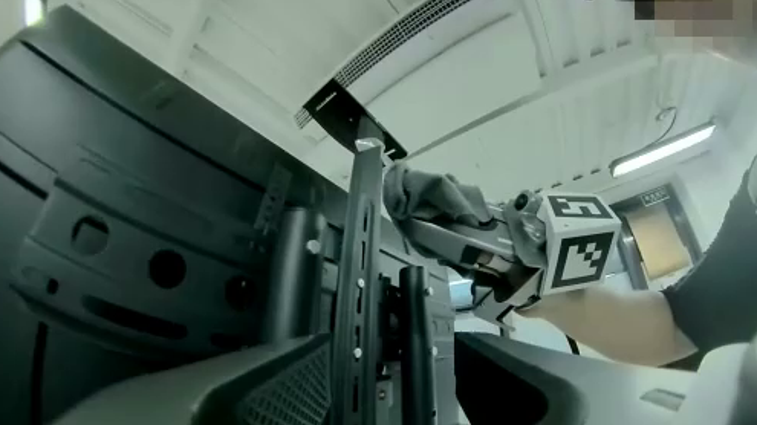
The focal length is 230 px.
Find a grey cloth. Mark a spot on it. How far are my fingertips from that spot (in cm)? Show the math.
Where the fingertips would meet: at (407, 330), depth ≈ 11.0 cm
Grey cloth: at (413, 194), depth ≈ 19.0 cm
Forward = object depth − fingertip depth = 19.0 − 11.0 = 8.0 cm
Right of the fingertips ≈ 1.0 cm
Down from the fingertips ≈ -7.8 cm
Total distance = √(forward² + right² + down²) = √(8.0² + 1.0² + (-7.8)²) = 11.2 cm
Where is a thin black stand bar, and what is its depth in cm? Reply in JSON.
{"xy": [419, 379], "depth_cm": 29.2}
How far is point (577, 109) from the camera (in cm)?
156.0
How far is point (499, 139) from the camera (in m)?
1.96
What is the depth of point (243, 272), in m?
0.20
